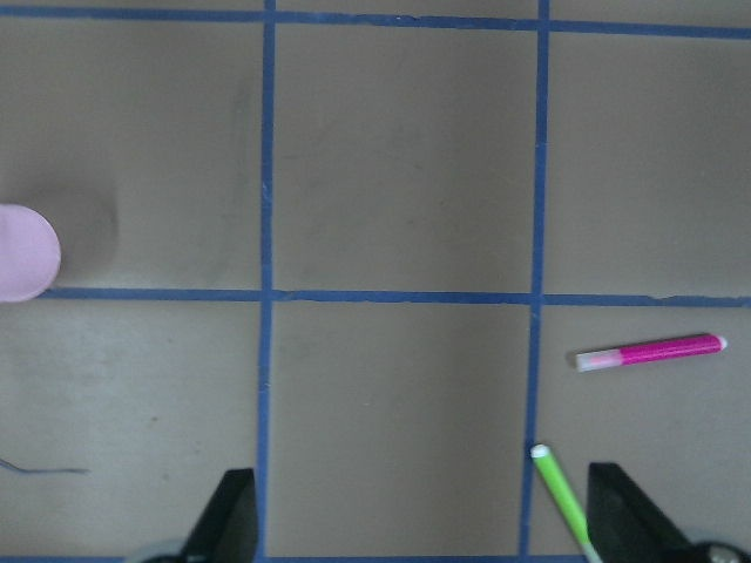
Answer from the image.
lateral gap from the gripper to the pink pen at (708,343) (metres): right 0.28
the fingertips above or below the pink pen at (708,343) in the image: below
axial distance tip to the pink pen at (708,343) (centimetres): 33
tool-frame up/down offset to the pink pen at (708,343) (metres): down 0.03
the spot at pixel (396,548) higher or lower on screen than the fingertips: lower
